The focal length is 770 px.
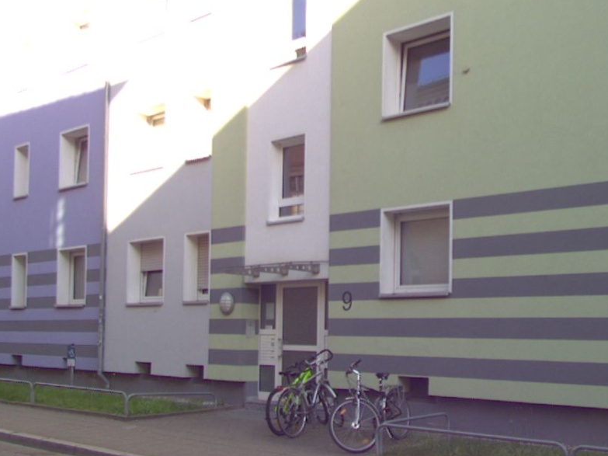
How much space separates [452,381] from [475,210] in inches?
94.1

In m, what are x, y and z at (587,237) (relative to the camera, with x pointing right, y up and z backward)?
(3.63, -0.11, -9.87)

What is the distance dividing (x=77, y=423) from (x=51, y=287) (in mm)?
6845

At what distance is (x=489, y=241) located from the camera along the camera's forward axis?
1079 cm

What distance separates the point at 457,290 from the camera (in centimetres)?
1106

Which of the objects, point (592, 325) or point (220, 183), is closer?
point (592, 325)

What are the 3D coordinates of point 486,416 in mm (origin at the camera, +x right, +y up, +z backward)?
(2574, -2573, -10666)

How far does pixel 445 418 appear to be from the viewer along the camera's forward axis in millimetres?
11098

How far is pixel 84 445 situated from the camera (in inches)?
415

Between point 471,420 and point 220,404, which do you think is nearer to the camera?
point 471,420

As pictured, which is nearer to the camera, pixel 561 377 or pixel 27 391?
pixel 561 377

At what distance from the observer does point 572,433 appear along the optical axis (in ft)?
32.2

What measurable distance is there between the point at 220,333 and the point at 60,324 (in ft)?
18.8

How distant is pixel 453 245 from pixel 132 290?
808cm

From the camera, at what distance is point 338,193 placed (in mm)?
12814

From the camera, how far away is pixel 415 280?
1215 centimetres

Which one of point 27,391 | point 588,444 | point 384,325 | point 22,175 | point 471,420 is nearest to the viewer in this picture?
point 588,444

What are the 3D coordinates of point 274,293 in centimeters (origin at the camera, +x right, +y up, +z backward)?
(-53, -118, -1433)

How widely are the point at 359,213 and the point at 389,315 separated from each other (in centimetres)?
173

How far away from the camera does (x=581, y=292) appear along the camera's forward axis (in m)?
9.81

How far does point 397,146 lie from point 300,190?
3851 mm

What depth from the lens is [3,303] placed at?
20349 mm

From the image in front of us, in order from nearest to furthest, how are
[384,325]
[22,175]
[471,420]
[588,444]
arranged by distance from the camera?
[588,444], [471,420], [384,325], [22,175]
